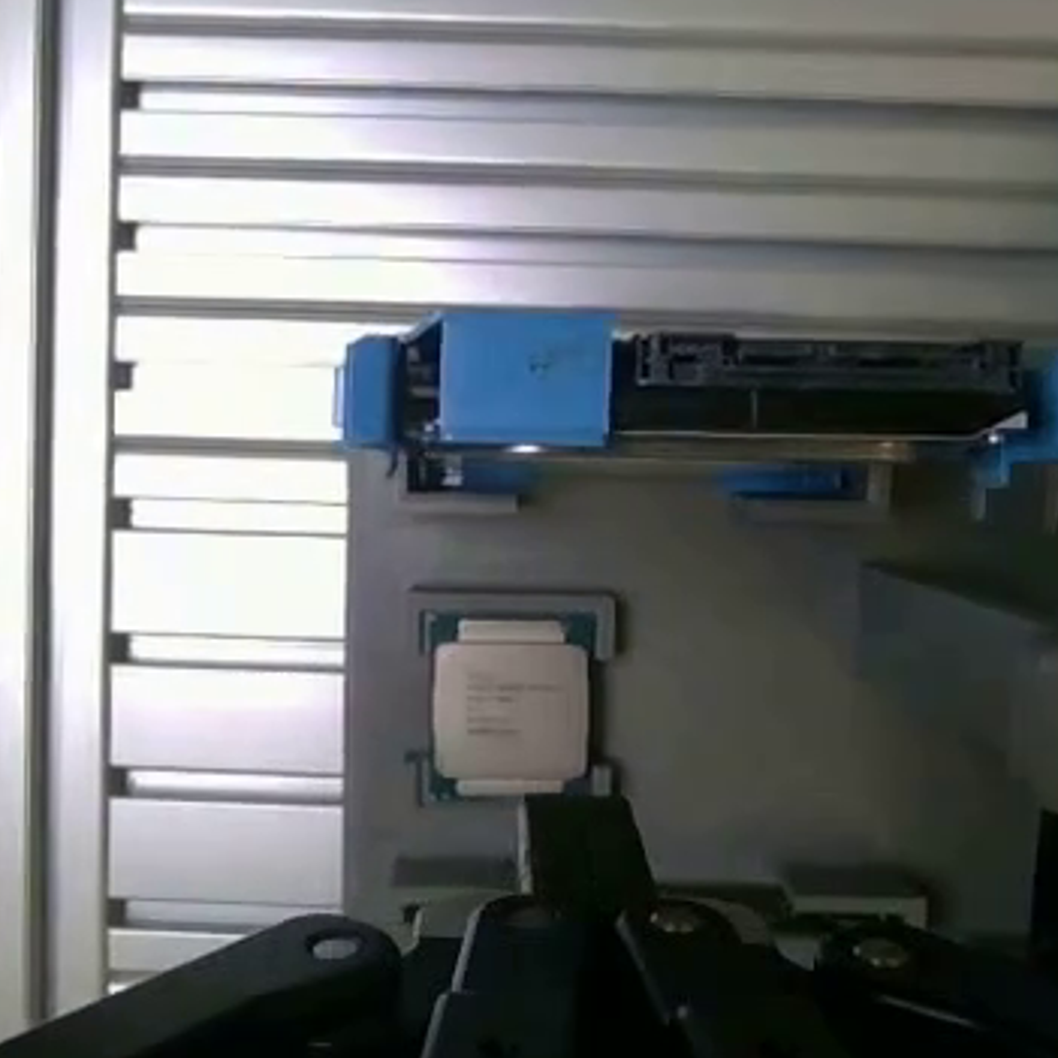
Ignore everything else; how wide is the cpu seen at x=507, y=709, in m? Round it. The width of the cpu seen at x=507, y=709 is 0.04 meters.
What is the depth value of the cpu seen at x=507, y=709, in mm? The cpu seen at x=507, y=709 lies at roughly 323 millimeters from the camera.
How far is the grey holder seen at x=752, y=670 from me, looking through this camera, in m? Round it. The grey holder seen at x=752, y=670 has a depth from the camera of 0.33 meters.
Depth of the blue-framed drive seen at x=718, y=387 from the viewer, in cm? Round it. The blue-framed drive seen at x=718, y=387 has a depth from the camera of 18 centimeters.
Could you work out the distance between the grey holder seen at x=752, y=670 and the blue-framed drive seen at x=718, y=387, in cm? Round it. The 3D distance between the grey holder seen at x=752, y=670 and the blue-framed drive seen at x=718, y=387 comes to 17 centimeters.
